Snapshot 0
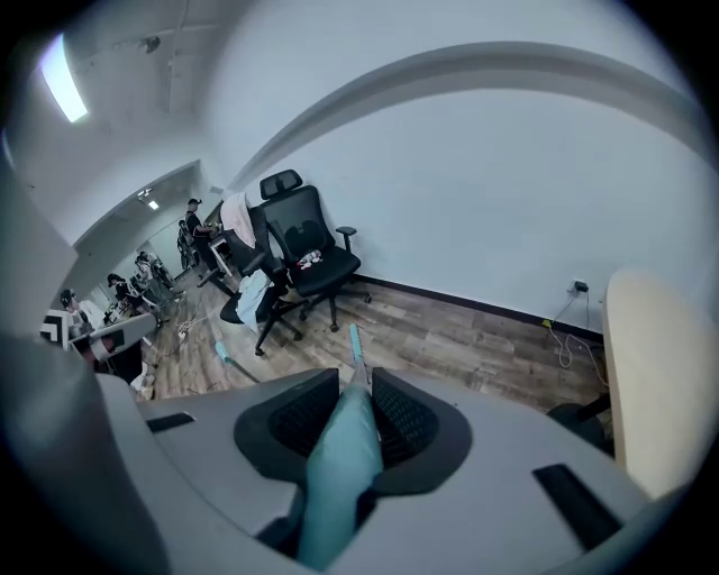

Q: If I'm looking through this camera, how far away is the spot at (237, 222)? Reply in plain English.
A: About 110.2 centimeters.
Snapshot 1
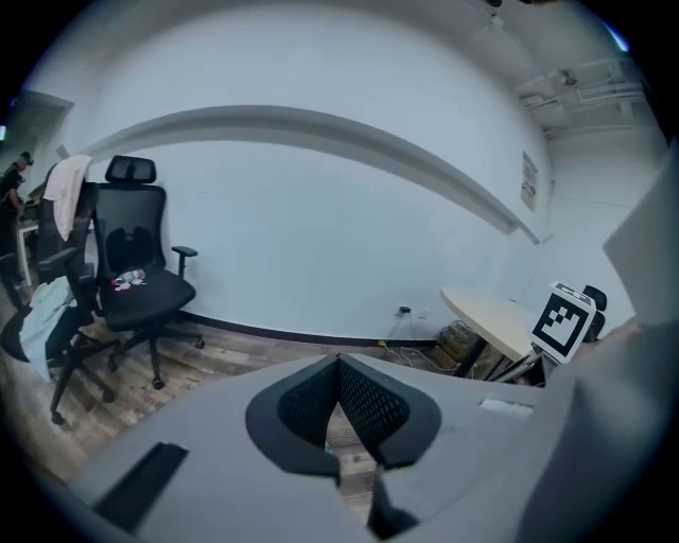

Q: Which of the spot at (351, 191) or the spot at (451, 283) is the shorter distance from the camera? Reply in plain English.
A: The spot at (351, 191), by the look of it.
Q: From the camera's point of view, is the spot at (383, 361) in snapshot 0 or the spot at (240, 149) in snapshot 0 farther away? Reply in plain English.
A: The spot at (240, 149) in snapshot 0, I'd say.
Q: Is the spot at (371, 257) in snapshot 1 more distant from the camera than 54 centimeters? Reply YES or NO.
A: YES
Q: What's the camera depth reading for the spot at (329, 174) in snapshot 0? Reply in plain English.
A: Looks like 114.1 centimeters.
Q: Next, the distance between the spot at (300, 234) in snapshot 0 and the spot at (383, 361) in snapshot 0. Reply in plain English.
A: Around 115.8 centimeters.
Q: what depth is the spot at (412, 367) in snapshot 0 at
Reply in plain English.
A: I'd say 94.5 centimeters.
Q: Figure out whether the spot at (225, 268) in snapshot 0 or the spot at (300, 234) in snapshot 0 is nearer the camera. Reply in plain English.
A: The spot at (300, 234) in snapshot 0 sits closer.
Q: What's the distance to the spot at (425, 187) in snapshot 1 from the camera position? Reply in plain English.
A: The camera is 95.8 centimeters from the spot at (425, 187) in snapshot 1.
